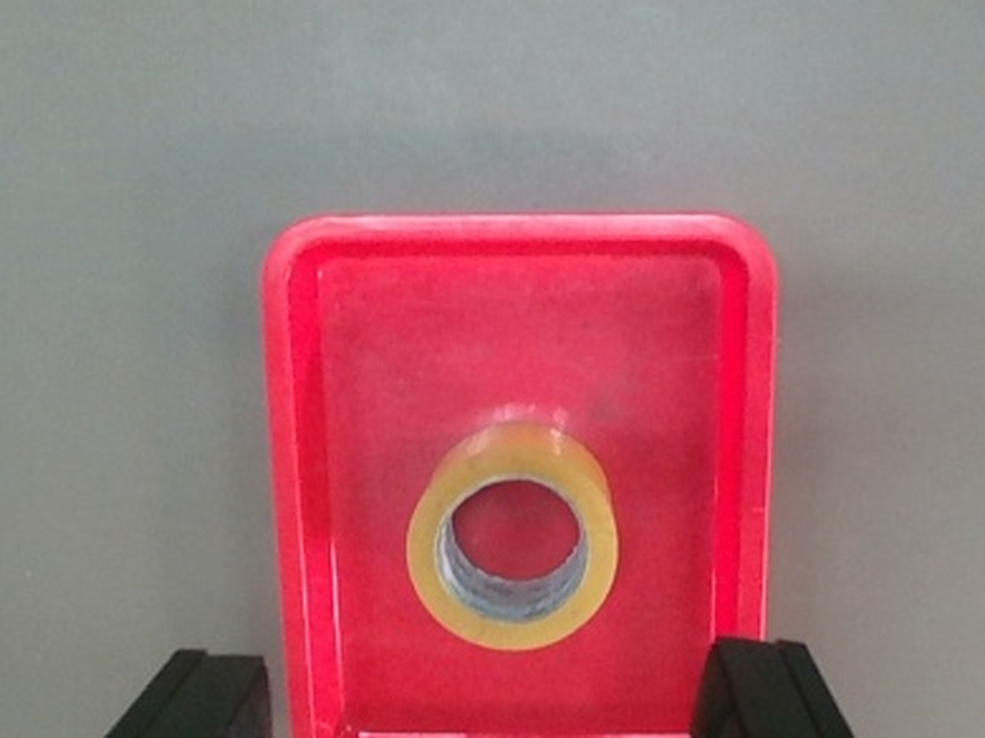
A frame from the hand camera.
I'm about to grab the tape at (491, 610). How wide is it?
10.8 cm.
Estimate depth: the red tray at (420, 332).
53.6 cm.
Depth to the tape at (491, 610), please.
52.4 cm.
